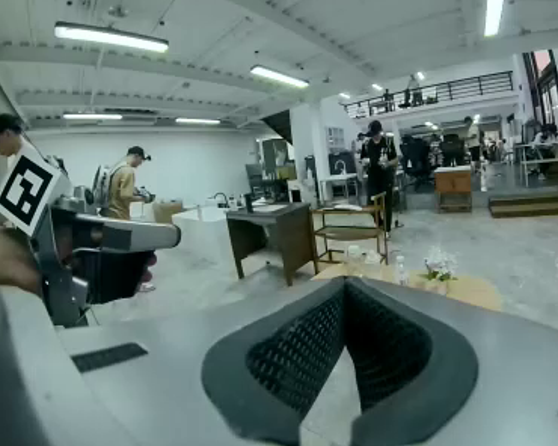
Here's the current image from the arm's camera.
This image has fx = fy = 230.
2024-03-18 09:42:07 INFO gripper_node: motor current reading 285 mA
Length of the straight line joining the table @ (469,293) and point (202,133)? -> ~6.41 metres
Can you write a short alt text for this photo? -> A gripper's view of a bright, open workspace with several people standing among desks and tables.
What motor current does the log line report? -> The log line reports a motor current of 285 mA.
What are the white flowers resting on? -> The white flowers are on a light wooden table.
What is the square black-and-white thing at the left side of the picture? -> A printed square marker
